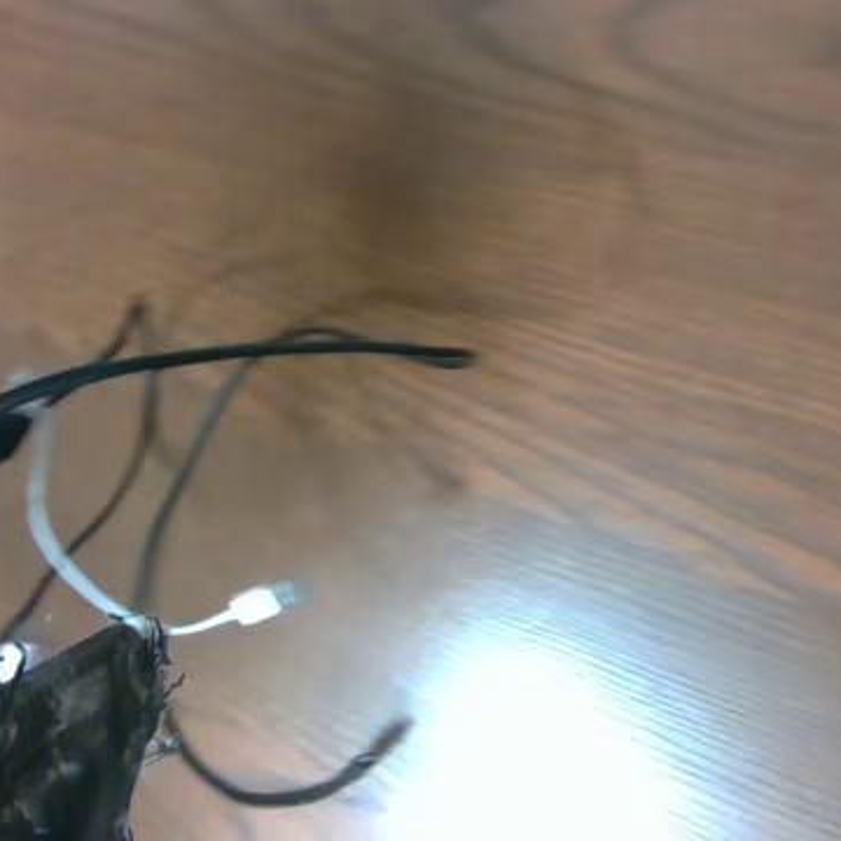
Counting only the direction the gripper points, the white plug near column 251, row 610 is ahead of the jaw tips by 28.4 centimeters.
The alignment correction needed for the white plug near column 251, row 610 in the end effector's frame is 15.5 centimeters left and 21.7 centimeters down.
